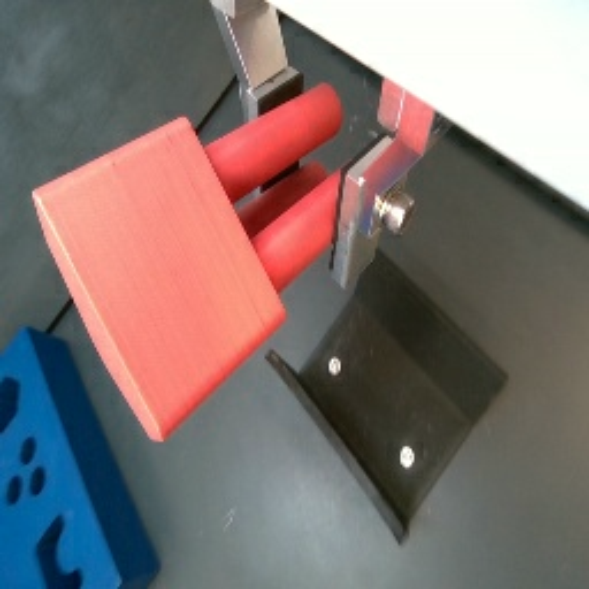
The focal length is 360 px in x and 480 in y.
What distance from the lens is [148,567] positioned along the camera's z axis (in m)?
0.299

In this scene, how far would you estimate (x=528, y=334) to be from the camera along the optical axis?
27.0cm

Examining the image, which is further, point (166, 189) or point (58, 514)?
point (58, 514)

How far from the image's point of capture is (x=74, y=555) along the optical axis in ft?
0.932

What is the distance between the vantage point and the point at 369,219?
119 millimetres

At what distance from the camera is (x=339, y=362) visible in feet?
0.970

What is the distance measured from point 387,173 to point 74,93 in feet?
1.284

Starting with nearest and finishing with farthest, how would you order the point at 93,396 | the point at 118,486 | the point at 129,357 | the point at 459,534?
the point at 129,357 → the point at 459,534 → the point at 118,486 → the point at 93,396

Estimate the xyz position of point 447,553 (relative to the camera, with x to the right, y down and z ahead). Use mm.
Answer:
(113, 135, 251)

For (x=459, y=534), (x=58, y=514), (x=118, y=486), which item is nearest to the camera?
(x=459, y=534)

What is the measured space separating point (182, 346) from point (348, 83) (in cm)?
35.3

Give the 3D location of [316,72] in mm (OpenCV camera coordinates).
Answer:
(32, -187, 399)

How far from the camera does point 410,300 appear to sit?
27.2 cm

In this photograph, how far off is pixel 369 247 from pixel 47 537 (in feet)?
1.095

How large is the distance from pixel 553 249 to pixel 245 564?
0.310 metres

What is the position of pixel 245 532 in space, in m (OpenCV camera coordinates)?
(-0.035, 0.147, 0.297)

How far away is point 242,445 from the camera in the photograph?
317 millimetres

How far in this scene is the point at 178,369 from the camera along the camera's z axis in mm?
90

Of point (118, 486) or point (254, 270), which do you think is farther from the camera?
point (118, 486)

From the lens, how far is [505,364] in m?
0.270

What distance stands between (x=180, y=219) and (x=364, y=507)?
9.47 inches

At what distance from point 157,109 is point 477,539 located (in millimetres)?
431

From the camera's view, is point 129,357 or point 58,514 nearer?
point 129,357
